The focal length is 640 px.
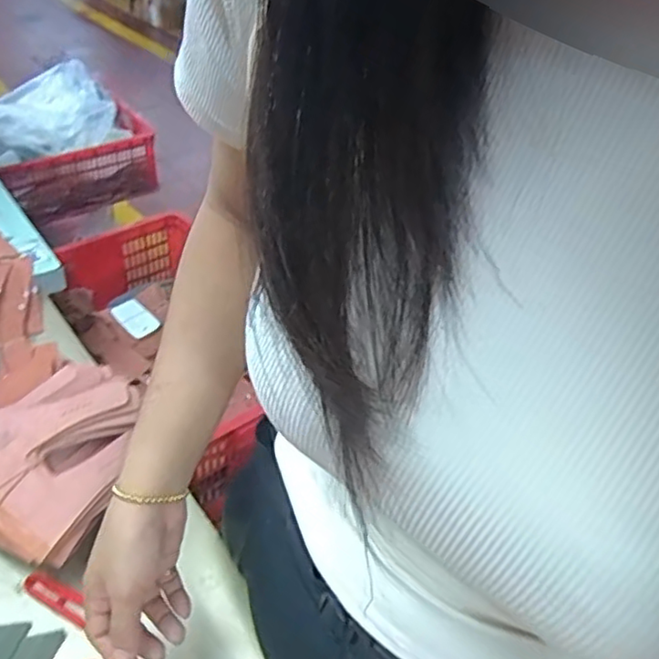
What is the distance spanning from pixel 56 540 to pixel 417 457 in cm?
42.4

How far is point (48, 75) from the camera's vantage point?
1.659 metres

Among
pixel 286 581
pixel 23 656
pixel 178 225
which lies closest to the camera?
pixel 286 581

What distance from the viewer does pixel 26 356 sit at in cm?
72.4

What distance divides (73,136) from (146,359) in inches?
33.31

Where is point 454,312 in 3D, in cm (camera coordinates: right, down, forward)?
(3.7, -0.6, 20.2)

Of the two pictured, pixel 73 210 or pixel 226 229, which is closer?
pixel 226 229

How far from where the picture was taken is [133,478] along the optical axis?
427 millimetres

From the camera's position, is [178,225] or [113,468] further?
[178,225]

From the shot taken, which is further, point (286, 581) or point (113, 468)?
point (113, 468)

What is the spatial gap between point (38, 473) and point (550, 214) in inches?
20.26

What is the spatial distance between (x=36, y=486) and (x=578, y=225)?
51.5 centimetres

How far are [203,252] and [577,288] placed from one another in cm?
30.0

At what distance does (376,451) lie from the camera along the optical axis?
218 mm

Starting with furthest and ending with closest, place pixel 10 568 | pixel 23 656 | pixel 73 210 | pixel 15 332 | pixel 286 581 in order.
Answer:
pixel 73 210
pixel 15 332
pixel 10 568
pixel 23 656
pixel 286 581

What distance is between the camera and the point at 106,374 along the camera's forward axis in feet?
2.146

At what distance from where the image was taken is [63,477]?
1.832ft

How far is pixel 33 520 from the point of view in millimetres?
529

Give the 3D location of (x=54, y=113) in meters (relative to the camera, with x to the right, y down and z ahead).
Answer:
(-0.736, -0.577, 1.614)

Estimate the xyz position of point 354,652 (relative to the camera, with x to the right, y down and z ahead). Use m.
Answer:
(0.011, 0.174, 0.356)

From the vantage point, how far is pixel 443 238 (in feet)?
0.639

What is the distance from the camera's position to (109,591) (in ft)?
1.371

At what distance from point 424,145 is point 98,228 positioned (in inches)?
69.48
